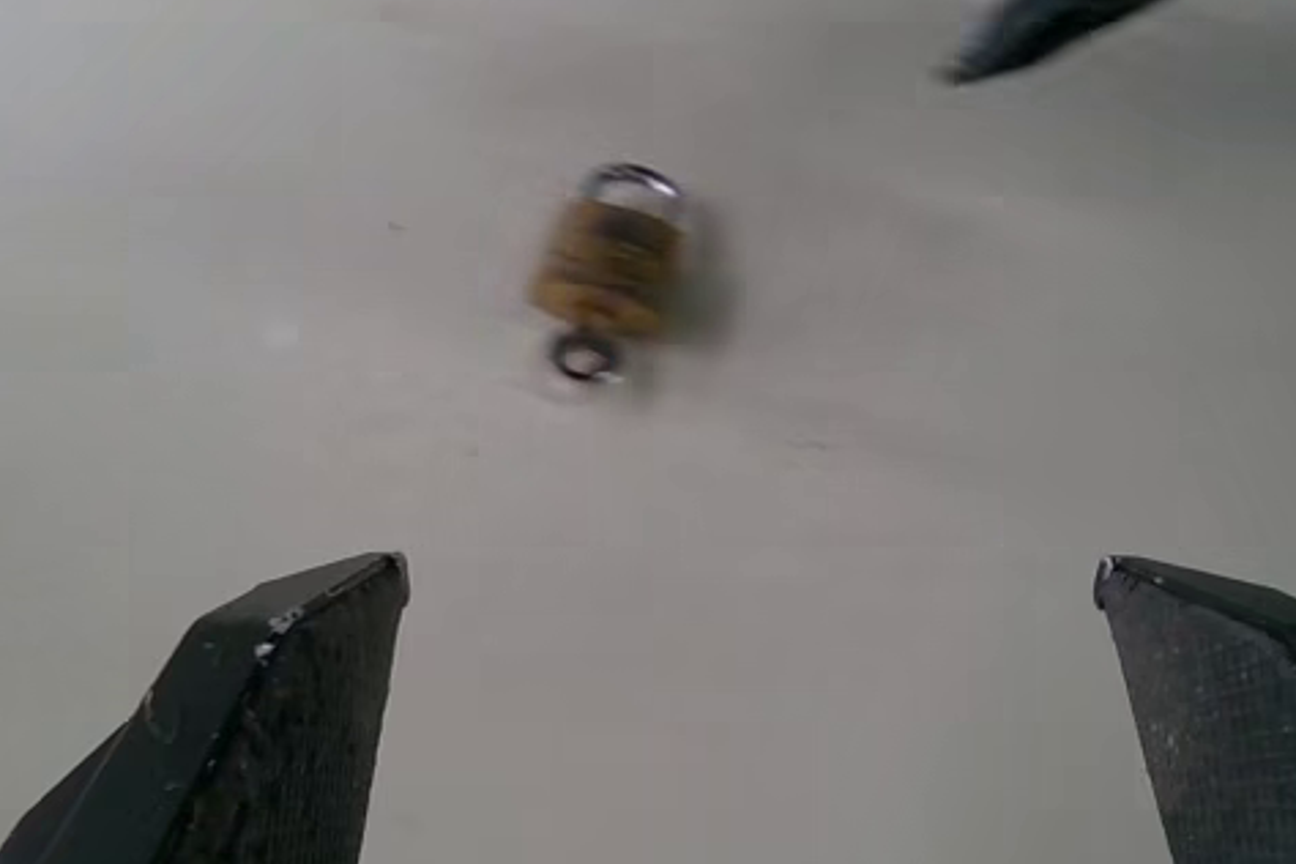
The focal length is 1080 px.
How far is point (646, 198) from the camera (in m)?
0.216
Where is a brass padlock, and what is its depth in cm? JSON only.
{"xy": [613, 258], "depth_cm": 19.4}
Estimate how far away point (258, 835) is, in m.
0.068
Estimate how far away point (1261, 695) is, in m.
0.075
